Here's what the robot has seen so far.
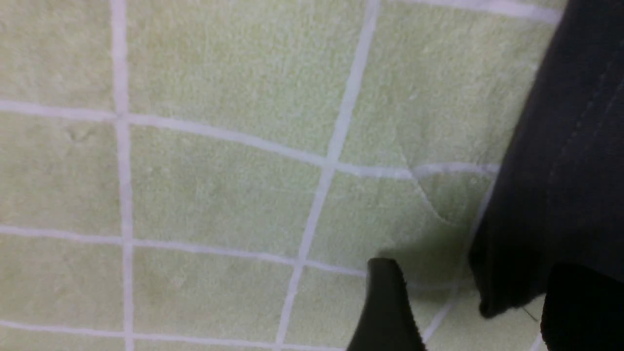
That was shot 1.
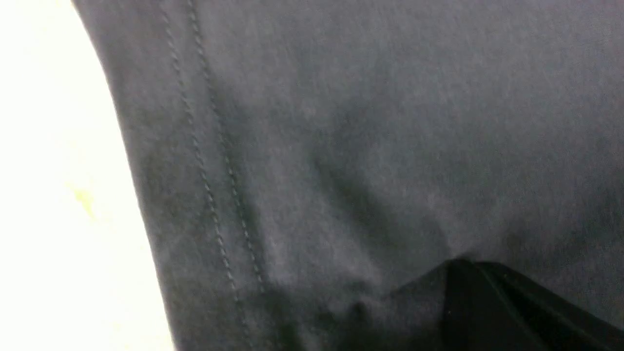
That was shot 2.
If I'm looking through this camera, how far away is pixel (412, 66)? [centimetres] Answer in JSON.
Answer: {"value_cm": 11.0}
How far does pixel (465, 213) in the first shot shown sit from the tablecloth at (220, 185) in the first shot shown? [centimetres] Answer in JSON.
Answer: {"value_cm": 6.6}
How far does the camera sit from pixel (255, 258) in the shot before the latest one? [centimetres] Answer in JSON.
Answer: {"value_cm": 12.6}
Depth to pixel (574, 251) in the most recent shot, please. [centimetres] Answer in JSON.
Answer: {"value_cm": 11.5}
